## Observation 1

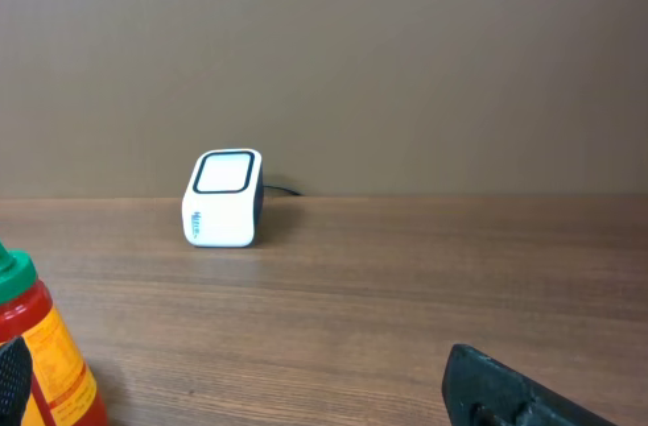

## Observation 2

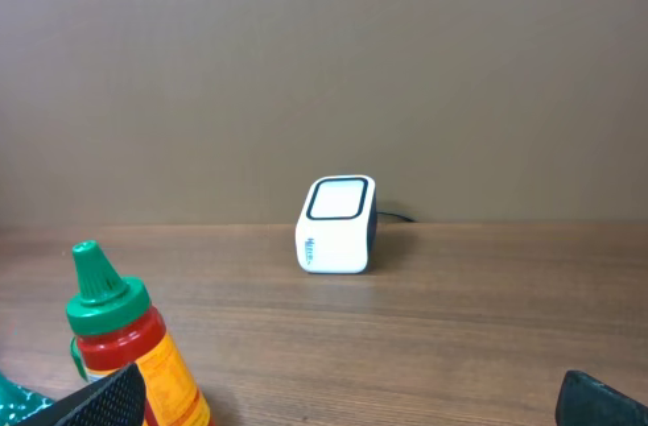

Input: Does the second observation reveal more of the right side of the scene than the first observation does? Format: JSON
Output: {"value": "no"}
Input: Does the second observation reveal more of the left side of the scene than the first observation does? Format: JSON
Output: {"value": "yes"}
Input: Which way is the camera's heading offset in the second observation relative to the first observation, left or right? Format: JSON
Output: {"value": "left"}
